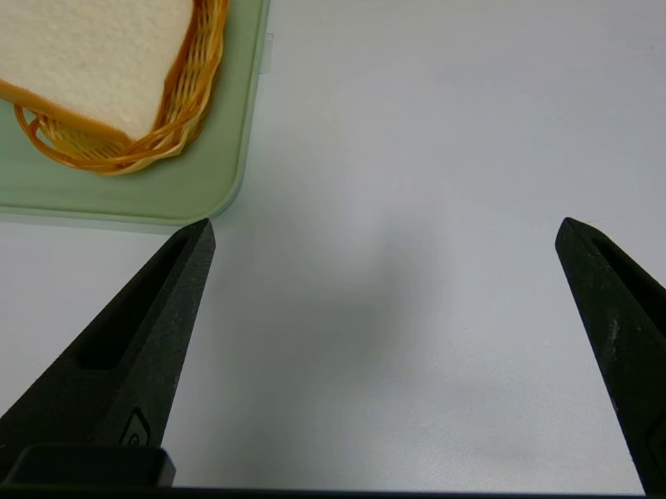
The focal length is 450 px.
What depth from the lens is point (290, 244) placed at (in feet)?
0.859

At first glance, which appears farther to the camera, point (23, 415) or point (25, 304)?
point (25, 304)

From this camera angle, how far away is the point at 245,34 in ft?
0.965

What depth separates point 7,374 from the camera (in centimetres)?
25.7

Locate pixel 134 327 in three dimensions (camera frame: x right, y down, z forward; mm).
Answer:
(-38, 15, 86)

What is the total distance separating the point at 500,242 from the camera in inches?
9.94

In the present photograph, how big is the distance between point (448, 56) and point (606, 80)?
3.85 inches

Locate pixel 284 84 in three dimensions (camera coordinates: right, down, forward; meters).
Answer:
(-0.031, -0.104, 0.287)

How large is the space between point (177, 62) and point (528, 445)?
277 mm

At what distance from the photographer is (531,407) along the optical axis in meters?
0.231

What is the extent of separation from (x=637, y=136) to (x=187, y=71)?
0.870 feet

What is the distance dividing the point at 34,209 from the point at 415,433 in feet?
0.847

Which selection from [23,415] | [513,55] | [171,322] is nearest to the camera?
[23,415]

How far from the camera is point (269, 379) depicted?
0.802ft

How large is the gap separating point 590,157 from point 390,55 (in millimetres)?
136

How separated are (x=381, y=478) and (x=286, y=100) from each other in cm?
22.5

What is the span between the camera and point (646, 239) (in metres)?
0.247

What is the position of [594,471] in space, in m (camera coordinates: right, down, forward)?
(0.132, 0.112, 0.221)

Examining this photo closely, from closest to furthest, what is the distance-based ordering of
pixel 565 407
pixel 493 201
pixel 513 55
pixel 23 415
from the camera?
1. pixel 23 415
2. pixel 565 407
3. pixel 493 201
4. pixel 513 55

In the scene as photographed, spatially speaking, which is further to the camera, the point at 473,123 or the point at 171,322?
the point at 473,123

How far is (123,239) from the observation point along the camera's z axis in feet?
0.887

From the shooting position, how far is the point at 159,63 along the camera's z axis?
9.61 inches

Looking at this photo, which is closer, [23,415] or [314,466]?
[23,415]
